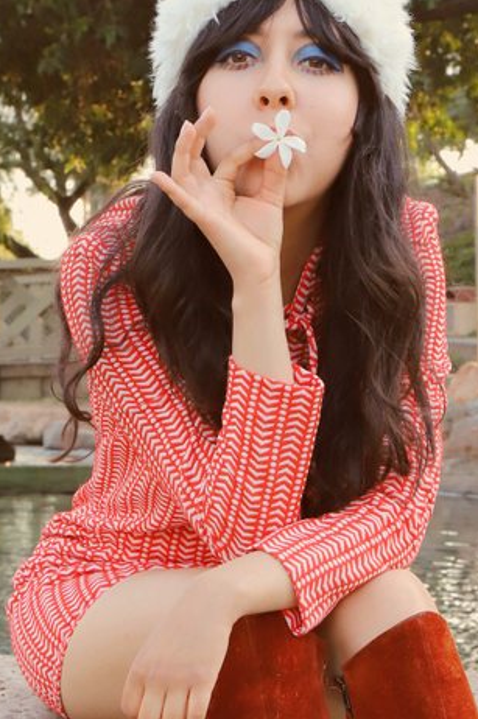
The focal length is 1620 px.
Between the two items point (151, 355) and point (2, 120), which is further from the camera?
point (2, 120)

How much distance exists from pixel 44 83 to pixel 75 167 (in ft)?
38.5

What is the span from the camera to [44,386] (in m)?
17.6

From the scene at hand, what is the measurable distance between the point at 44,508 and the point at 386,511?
10.3 metres

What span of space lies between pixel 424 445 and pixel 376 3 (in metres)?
0.62

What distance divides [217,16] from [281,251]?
1.11ft

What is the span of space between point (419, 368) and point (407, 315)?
0.08m

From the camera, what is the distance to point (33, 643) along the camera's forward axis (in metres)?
2.31

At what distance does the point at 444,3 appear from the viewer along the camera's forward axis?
12596mm

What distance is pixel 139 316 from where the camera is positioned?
2344mm

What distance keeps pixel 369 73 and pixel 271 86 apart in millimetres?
184

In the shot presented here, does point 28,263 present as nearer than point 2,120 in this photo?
Yes

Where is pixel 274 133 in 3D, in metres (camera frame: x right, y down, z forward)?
(0.05, -0.30, 2.23)

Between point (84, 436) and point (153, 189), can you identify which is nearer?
point (153, 189)

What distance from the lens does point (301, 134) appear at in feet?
7.43

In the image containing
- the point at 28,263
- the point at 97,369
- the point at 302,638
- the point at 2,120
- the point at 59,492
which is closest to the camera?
the point at 302,638

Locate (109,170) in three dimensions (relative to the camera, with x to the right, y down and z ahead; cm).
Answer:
(-131, -191, 1683)

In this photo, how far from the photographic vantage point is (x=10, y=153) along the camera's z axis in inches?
1122

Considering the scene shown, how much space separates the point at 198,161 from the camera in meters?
2.22

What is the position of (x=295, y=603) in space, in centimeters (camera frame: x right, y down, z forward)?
(7, 29, 194)

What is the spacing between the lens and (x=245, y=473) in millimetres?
2102

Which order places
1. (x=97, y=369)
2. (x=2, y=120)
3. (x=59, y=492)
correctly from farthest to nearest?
1. (x=2, y=120)
2. (x=59, y=492)
3. (x=97, y=369)

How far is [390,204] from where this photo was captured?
2354 millimetres
